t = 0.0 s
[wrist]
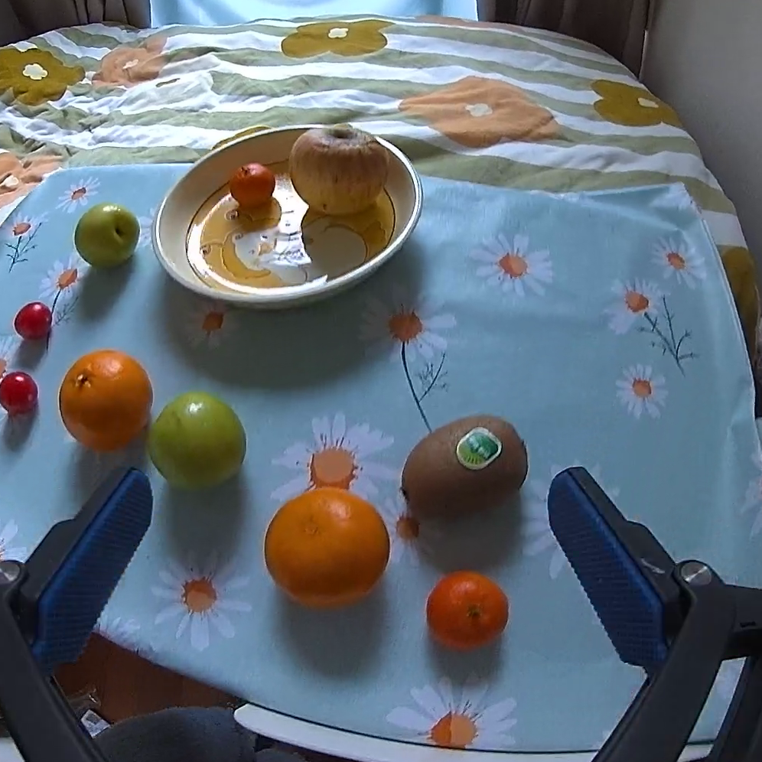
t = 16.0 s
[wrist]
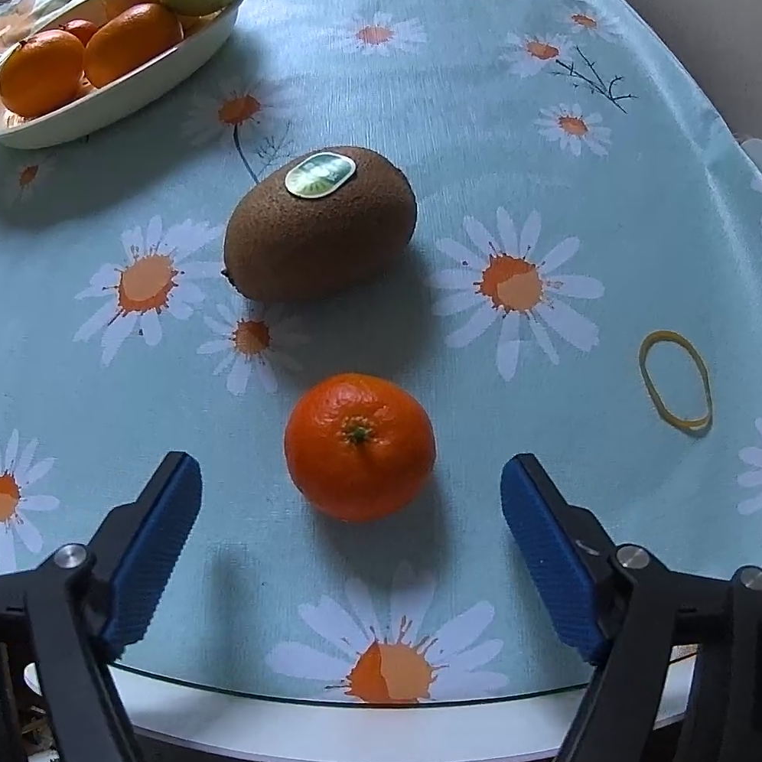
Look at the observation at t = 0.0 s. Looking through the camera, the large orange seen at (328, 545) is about 18.5 cm away.
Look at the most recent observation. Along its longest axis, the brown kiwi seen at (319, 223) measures 6.3 cm.
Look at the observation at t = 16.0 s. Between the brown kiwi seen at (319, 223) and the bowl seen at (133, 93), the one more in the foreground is the brown kiwi.
